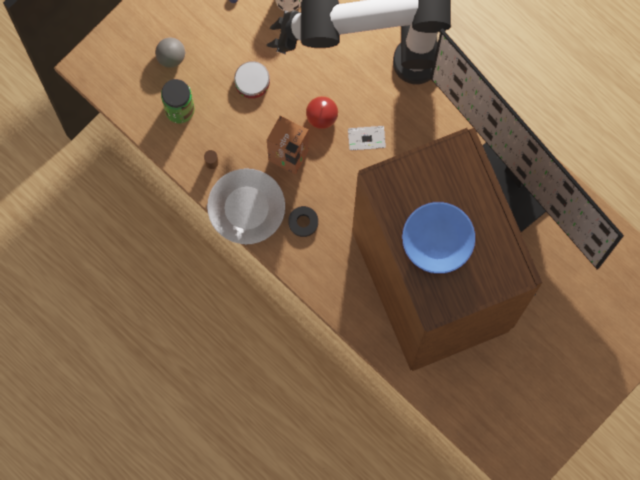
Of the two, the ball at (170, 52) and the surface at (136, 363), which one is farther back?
Comparing the surface at (136, 363) and the ball at (170, 52), the more distant object is the surface at (136, 363).
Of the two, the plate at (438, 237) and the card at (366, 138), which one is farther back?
Comparing the card at (366, 138) and the plate at (438, 237), the more distant object is the card.
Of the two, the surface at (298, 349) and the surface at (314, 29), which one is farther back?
Comparing the surface at (314, 29) and the surface at (298, 349), the more distant object is the surface at (298, 349).
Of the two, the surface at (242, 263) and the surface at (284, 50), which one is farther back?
Comparing the surface at (284, 50) and the surface at (242, 263), the more distant object is the surface at (242, 263).
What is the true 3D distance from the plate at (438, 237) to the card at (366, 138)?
distance from the plate at (438, 237) to the card at (366, 138) is roughly 71 centimetres
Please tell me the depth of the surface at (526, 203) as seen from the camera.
The camera sees the surface at (526, 203) at a depth of 468 centimetres.
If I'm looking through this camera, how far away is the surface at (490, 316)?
The distance from the camera to the surface at (490, 316) is 420 centimetres.
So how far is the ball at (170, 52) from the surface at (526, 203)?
The 3D distance between the ball at (170, 52) and the surface at (526, 203) comes to 92 centimetres.
